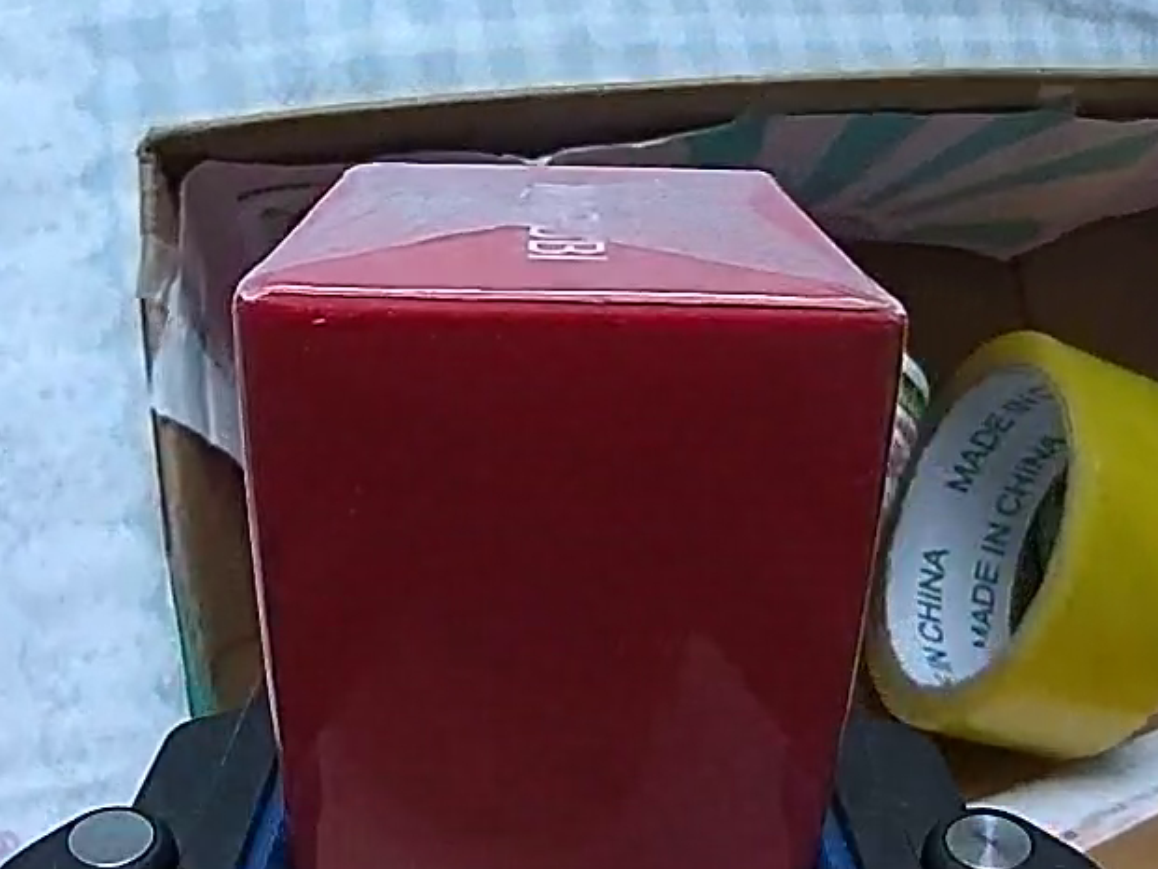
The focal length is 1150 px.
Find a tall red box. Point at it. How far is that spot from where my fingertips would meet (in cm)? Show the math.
Where the fingertips would meet: pixel (551, 637), depth ≈ 13.1 cm
Tall red box: pixel (567, 435), depth ≈ 7.6 cm
Forward = object depth − fingertip depth = 7.6 − 13.1 = -5.5 cm
Right of the fingertips ≈ 0.1 cm
Down from the fingertips ≈ -2.8 cm
Total distance = √(forward² + right² + down²) = √((-5.5)² + 0.1² + (-2.8)²) = 6.2 cm
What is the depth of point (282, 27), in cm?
27.6
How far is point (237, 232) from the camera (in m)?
0.197
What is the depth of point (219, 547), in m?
0.171
